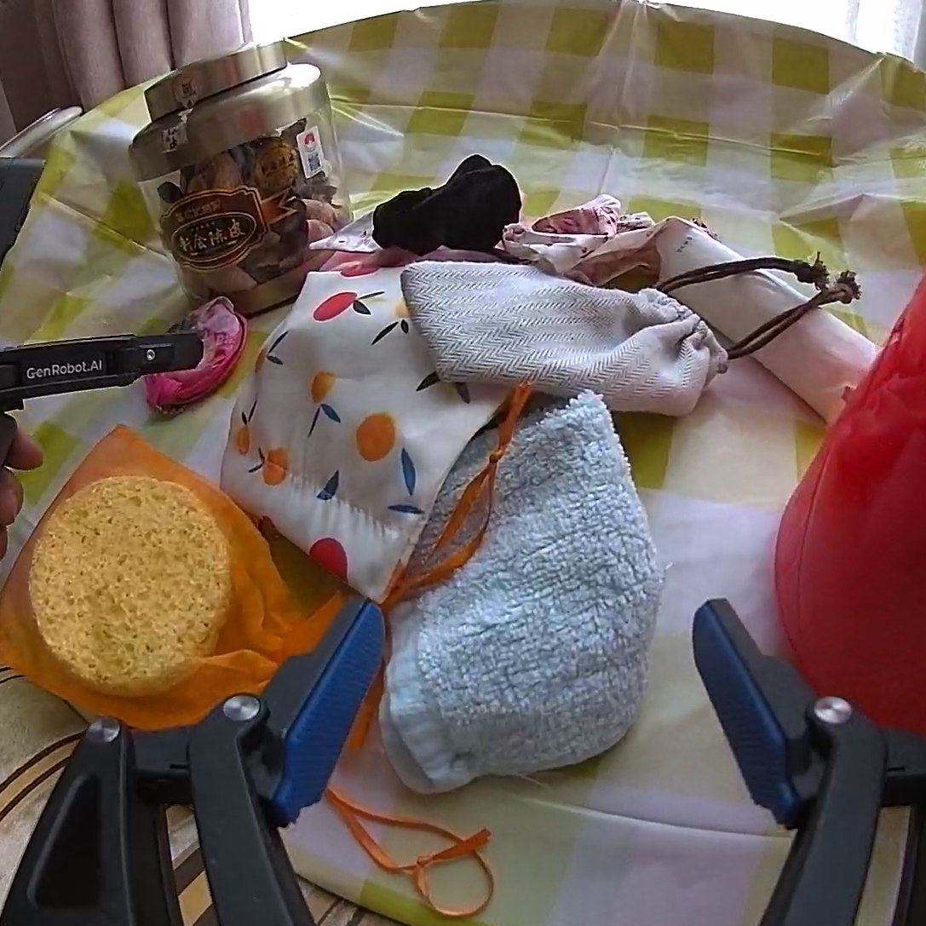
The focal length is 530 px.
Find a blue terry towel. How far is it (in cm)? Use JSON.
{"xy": [514, 669], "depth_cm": 12.6}
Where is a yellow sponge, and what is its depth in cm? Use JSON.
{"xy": [131, 588], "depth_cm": 12.7}
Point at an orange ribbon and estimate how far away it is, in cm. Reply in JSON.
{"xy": [463, 846], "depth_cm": 12.2}
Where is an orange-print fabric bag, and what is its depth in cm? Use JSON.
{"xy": [349, 434], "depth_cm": 16.1}
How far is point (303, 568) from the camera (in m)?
0.171
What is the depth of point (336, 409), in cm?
16.7
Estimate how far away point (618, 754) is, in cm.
14.2
